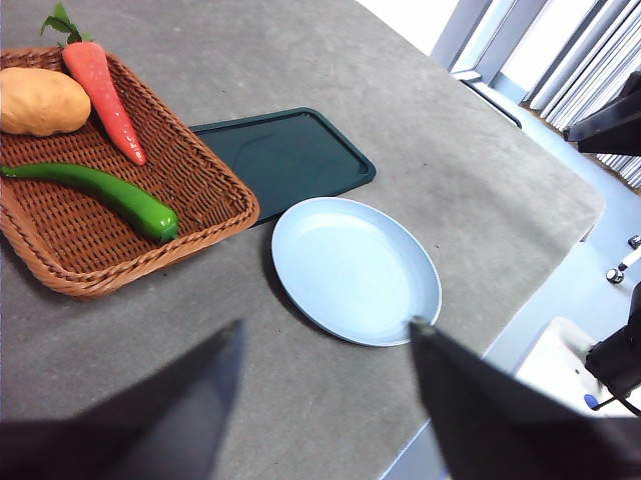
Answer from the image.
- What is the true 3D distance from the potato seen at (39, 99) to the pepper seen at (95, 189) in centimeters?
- about 10.4 cm
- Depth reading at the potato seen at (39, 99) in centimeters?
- about 42.2 cm
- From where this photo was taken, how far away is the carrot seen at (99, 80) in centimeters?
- about 46.9 cm
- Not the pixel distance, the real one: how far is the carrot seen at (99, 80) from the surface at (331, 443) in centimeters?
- about 41.8 cm
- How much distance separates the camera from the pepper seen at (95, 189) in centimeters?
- about 41.0 cm
